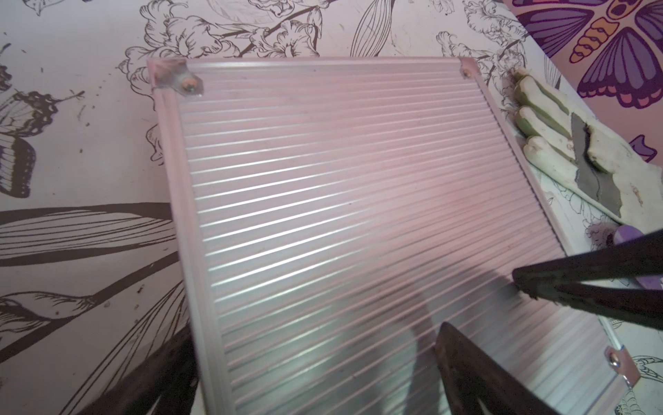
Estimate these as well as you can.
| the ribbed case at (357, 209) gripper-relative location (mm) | right: 17; up: 38; forward: 31 |
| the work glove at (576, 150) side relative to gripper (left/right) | right |
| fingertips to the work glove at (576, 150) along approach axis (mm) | 221 |
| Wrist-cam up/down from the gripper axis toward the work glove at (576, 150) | up |
